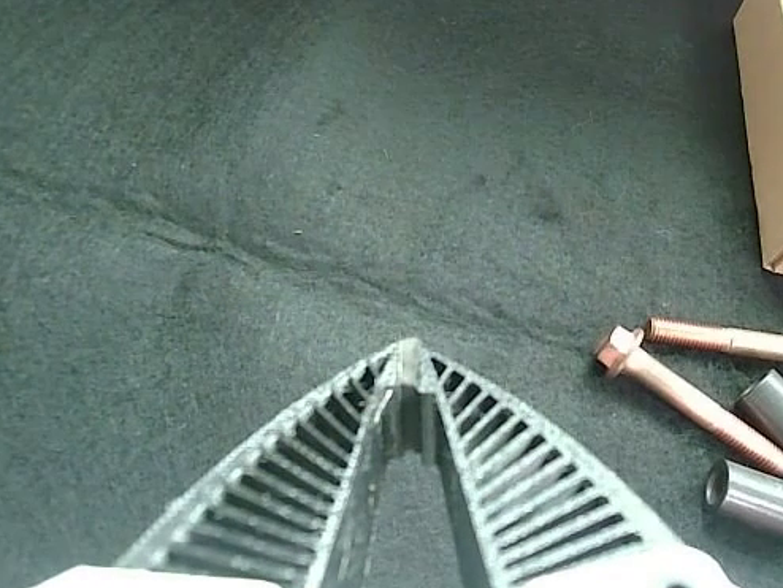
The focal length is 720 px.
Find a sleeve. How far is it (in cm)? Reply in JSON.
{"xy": [764, 504], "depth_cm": 21.8}
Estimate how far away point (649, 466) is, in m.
0.230
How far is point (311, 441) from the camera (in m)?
0.103
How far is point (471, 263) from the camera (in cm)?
25.3
